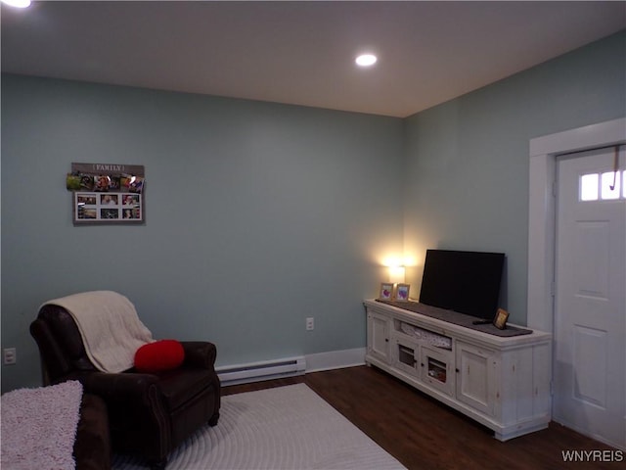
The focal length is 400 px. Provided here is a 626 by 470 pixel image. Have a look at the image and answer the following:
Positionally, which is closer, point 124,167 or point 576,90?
point 576,90

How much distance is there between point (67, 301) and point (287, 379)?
1967 millimetres

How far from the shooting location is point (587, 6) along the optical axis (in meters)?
2.11

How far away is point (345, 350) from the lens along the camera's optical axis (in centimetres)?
405

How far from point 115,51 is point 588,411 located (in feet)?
12.7

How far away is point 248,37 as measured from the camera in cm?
243

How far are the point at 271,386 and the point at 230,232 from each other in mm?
1397

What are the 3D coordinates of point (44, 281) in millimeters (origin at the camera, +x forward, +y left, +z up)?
(3061, 2039, -353)

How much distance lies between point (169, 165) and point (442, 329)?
258cm

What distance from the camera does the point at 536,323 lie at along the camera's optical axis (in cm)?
286

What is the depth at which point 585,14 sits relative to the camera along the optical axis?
2.19 m

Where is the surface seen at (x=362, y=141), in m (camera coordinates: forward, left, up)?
(4.10, -0.50, 0.95)

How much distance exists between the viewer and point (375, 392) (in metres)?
3.40

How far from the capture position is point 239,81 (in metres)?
3.19

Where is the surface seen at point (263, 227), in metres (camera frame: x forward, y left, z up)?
(3.71, 0.45, 0.07)

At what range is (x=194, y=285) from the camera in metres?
3.48

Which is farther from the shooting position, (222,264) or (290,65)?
(222,264)

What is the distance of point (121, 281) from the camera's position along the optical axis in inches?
129

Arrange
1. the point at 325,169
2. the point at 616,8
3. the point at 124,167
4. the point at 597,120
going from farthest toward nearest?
the point at 325,169 > the point at 124,167 > the point at 597,120 > the point at 616,8

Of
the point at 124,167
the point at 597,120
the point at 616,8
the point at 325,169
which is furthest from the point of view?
the point at 325,169

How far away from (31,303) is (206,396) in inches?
62.2

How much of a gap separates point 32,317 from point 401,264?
332cm
